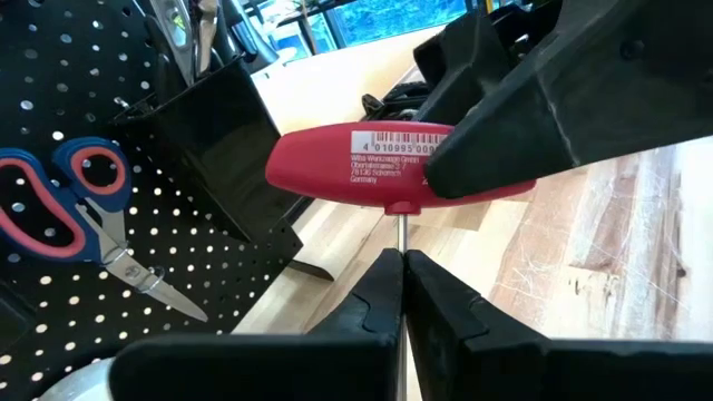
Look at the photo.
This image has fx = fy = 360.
3D distance between pixel (443, 127) and pixel (207, 129) (inches):
8.3
pixel (547, 225) camera range (inches):
14.5
estimated depth of pixel (171, 29) (inches):
11.4
camera depth of pixel (528, 69) (inches):
3.5
